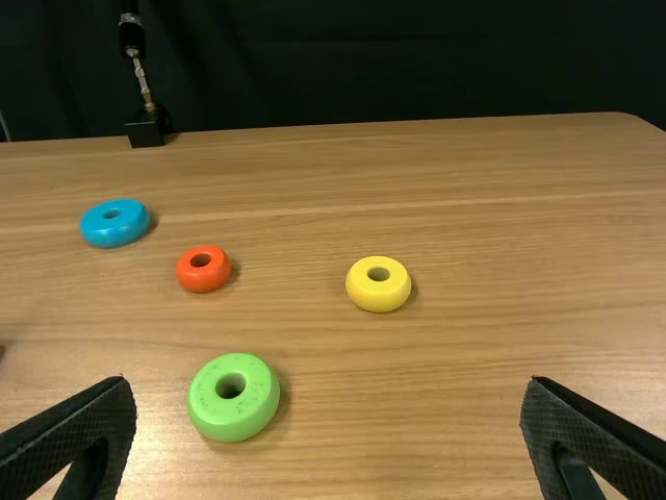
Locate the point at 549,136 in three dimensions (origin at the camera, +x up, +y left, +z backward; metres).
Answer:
(0.153, -0.297, -0.532)

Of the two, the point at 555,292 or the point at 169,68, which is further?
the point at 169,68

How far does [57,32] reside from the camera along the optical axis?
2.028ft

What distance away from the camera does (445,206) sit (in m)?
0.41

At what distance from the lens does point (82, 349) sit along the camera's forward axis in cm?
28.5

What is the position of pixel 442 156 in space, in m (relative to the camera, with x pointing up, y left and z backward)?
(0.117, -0.143, -0.497)

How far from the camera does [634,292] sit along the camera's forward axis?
0.31 meters

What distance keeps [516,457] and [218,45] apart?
66.7cm

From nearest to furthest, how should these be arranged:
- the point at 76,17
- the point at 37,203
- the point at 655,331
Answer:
the point at 655,331, the point at 37,203, the point at 76,17

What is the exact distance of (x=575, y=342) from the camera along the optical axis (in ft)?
0.89

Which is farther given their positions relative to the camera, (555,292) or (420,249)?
(420,249)

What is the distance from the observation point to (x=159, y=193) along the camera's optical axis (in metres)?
0.46

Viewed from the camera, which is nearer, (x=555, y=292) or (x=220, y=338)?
(x=220, y=338)

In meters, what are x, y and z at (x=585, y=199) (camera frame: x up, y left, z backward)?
(0.054, -0.266, -0.411)

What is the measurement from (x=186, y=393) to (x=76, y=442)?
192 millimetres

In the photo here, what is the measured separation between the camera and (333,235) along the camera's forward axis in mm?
378

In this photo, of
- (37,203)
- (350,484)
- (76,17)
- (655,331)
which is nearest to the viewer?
(350,484)

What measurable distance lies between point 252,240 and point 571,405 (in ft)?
1.07

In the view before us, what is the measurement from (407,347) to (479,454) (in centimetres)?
7.9

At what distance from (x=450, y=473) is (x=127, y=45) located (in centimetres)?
59.5

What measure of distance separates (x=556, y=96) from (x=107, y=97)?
745mm

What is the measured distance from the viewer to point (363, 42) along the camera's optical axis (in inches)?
24.55

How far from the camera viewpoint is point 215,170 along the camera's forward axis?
1.619 ft
